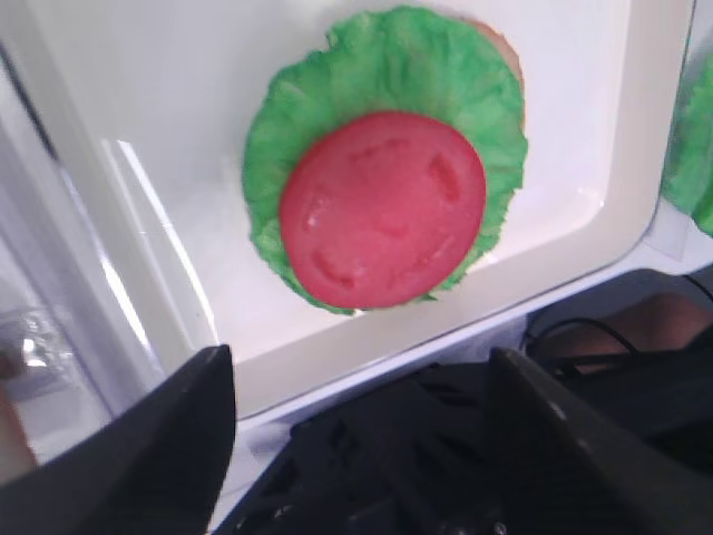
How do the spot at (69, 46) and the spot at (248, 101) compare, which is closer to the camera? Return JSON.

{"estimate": "spot at (69, 46)"}

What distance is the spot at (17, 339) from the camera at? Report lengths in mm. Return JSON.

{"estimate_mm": 206}

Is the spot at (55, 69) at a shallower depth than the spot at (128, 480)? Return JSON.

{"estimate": false}

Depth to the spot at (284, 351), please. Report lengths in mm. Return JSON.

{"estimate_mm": 255}

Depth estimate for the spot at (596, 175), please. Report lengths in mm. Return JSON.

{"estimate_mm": 293}

